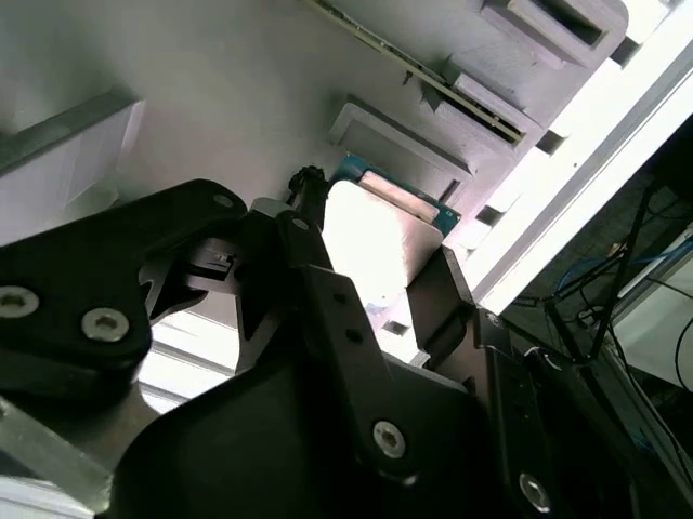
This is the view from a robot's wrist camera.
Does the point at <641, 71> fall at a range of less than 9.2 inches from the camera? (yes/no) yes
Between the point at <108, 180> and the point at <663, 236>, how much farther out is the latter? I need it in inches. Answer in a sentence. I'd say 35.8 inches.
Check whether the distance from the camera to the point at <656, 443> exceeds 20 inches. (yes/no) yes
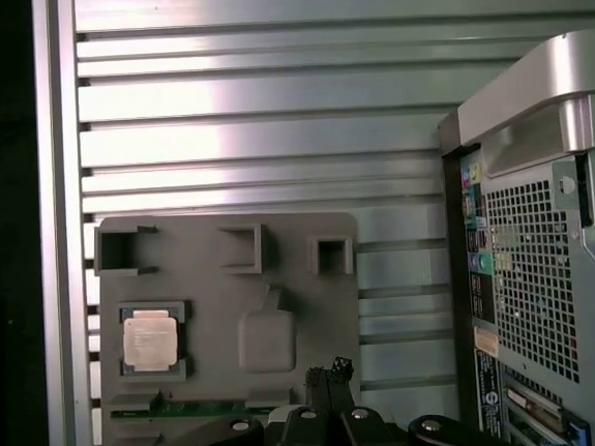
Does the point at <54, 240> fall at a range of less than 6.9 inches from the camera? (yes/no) no
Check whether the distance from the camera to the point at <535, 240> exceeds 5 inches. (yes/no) yes
